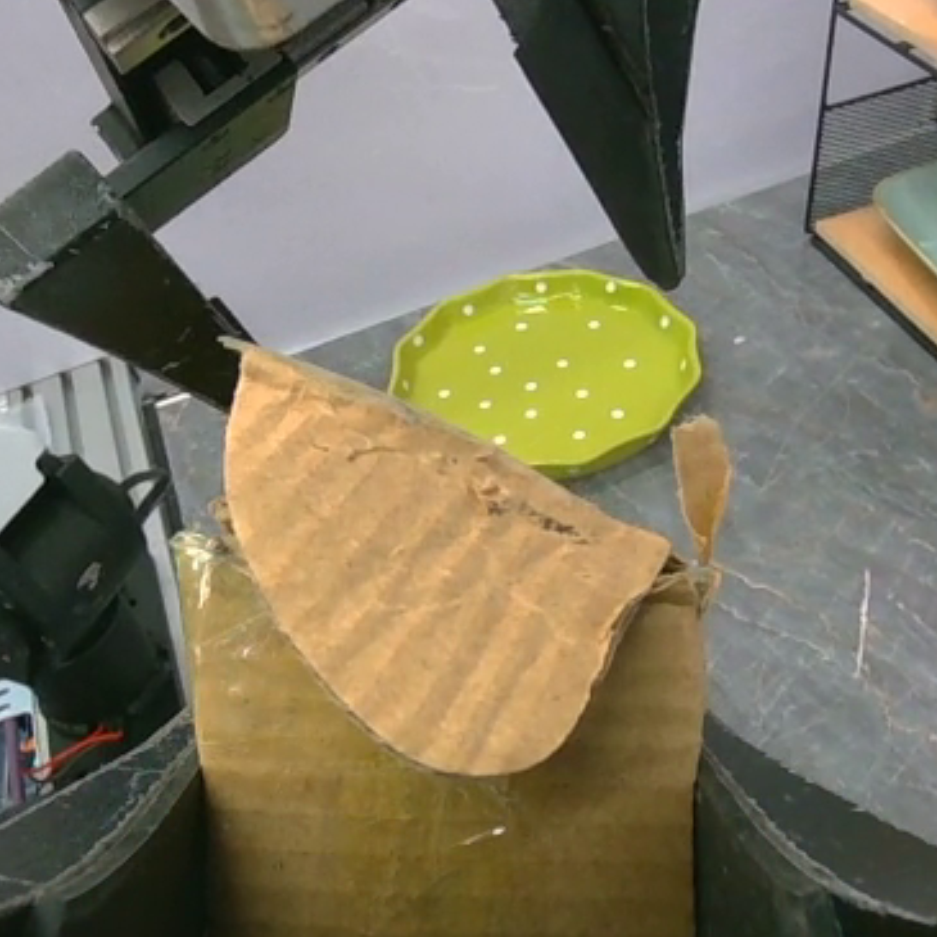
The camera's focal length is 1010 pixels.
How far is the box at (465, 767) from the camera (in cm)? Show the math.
Physical size: about 4.9 cm
Edges: (200, 752), (694, 780)
Apparent size = sqrt((694 - 200)^2 + (780 - 752)^2) = 495 px
Depth = focal length * physical size / apparent size = 1010 * 4.9 / 495 = 10.0 cm
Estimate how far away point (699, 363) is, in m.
0.607
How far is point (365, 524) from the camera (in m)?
0.096
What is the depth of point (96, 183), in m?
0.133
